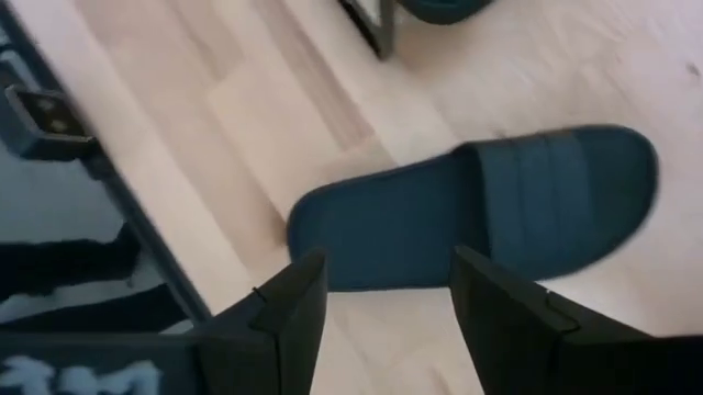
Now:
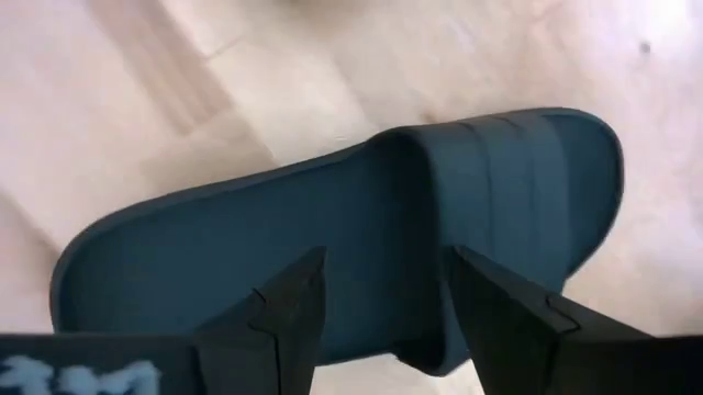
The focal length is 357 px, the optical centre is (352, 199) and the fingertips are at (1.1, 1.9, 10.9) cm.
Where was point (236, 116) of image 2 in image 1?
[374, 139]
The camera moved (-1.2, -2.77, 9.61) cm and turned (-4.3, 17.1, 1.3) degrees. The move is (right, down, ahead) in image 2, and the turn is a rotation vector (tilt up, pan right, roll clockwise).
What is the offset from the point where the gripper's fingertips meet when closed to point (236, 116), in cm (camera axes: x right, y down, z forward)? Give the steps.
Same point in image 1: (374, 139)
Lens distortion: small
Without the rotation = (374, 139) rotated by (4.3, -17.1, -1.3) degrees = (263, 110)
Parallax in x = 263 − 236 = 27 px
Pixels from centre = 263 − 352 = -89 px
Depth = (focal length × move right − pixels from centre × move ahead) / parallax = (357 × (-1.2) − (-89) × 9.61) / 27 = (-428.4 − (-855.29)) / 27 = 426.89 / 27 = 15.8 cm
Right of the camera = (x − centre x) × depth / focal length = (236 − 352) × 15.8 / 357 = -5.1 cm
Down from the camera = (y − centre y) × depth / focal length = (116 − 199) × 15.8 / 357 = -3.7 cm
Offset = (right, down, depth) − fingertips = (-5.1, -3.7, 15.8) − (1.1, 1.9, 10.9) = (-6.2, -5.6, 4.9) cm
If I closed now, would that point be between the fingertips? no
